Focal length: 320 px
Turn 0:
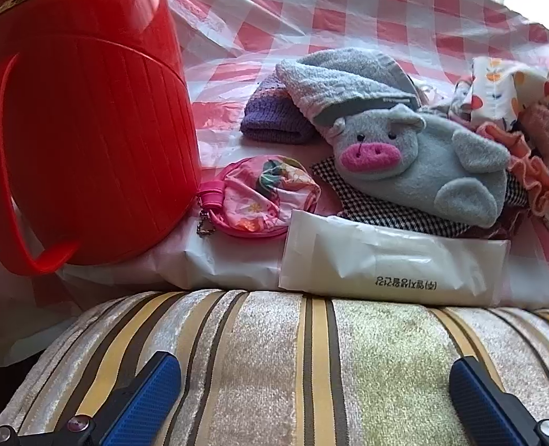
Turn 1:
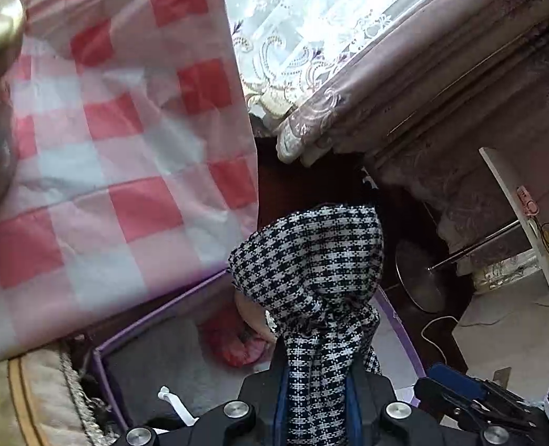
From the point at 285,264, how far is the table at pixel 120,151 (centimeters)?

24.9

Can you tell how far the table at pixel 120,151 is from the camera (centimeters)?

28.0

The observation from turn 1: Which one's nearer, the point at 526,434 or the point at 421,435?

point at 421,435

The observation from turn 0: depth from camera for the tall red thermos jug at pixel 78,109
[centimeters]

12.2

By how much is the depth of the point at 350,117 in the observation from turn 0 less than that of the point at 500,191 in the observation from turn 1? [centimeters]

116.4

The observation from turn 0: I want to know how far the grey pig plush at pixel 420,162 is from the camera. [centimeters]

19.8

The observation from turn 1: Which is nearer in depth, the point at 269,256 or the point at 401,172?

point at 269,256

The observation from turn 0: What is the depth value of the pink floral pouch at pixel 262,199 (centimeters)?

20.6

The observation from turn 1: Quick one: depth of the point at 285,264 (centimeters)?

9.9

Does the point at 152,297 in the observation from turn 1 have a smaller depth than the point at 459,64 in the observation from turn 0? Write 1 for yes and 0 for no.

1

